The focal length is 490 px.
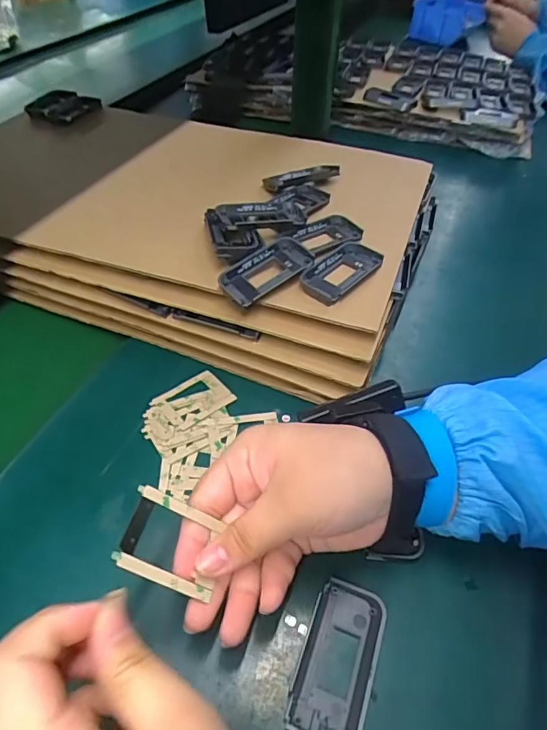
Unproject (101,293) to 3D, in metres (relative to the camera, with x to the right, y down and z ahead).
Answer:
(-0.145, -0.061, 0.412)

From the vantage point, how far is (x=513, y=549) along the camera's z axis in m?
0.30

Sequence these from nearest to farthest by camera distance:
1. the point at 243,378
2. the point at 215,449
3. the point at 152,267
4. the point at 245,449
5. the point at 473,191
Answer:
1. the point at 245,449
2. the point at 215,449
3. the point at 243,378
4. the point at 152,267
5. the point at 473,191

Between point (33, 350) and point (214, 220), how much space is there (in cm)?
20.0

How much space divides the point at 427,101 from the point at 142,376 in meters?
0.56

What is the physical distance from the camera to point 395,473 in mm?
242

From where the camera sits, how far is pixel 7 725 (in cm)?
15.0

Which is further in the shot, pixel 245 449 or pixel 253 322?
pixel 253 322

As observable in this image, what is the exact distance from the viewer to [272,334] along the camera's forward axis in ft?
1.22

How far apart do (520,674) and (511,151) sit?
62.6 cm

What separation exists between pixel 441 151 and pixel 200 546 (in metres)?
0.64

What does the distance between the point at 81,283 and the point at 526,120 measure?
597mm

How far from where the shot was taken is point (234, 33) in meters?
1.03

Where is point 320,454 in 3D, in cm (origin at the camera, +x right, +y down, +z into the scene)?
(2.4, 4.6, 24.8)

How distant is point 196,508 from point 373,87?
678 mm

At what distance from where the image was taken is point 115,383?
0.39 m

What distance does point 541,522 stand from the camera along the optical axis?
0.909ft

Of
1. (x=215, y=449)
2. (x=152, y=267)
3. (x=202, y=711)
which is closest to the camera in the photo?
(x=202, y=711)

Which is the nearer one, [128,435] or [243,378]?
[128,435]

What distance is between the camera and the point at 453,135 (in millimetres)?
666

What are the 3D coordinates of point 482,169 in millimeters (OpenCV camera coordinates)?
(282, -264, 657)

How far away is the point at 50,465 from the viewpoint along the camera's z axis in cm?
33.5

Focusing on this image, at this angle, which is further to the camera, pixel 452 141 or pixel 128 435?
pixel 452 141
